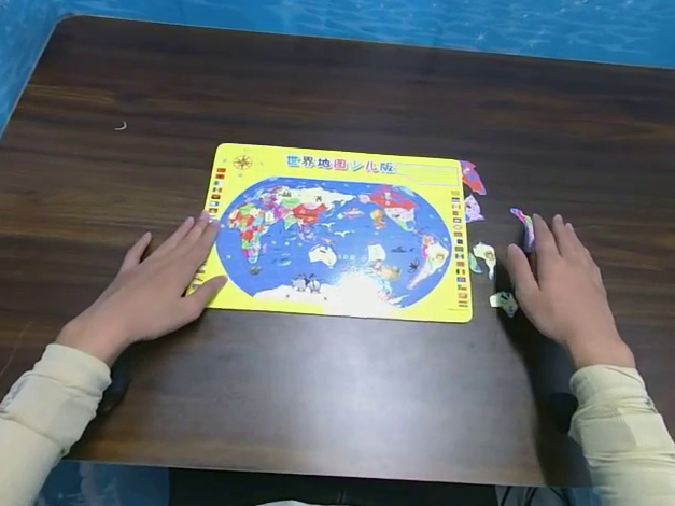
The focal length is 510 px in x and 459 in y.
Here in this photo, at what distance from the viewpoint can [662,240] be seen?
59.4 cm

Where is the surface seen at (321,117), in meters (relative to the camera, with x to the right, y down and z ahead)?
(-0.022, -0.201, 0.658)

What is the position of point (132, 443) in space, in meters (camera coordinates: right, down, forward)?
(-0.180, 0.184, 0.471)

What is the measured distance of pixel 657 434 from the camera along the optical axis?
1.308ft

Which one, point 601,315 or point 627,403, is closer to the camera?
point 627,403

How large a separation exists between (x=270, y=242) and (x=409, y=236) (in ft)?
0.511

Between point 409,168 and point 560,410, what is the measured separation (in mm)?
323

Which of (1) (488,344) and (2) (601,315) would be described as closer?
(2) (601,315)

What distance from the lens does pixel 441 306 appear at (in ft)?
1.772

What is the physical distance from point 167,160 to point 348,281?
26.9cm

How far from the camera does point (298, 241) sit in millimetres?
563

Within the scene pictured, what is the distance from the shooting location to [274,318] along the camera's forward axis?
527mm

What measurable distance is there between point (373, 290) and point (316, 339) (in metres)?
0.081

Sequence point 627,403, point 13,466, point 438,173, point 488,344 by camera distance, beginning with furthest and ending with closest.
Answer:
point 438,173
point 488,344
point 627,403
point 13,466

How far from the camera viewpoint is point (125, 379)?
486 mm

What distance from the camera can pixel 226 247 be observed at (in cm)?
55.2

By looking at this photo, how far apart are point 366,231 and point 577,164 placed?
0.305m

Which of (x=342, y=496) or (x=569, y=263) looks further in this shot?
(x=342, y=496)

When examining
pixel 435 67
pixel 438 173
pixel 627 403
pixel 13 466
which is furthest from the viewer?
pixel 435 67

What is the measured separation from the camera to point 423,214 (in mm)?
583

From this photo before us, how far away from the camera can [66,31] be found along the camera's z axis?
2.242 feet

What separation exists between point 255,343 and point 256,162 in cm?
23.3

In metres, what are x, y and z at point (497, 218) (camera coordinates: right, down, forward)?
(0.188, -0.046, 0.595)
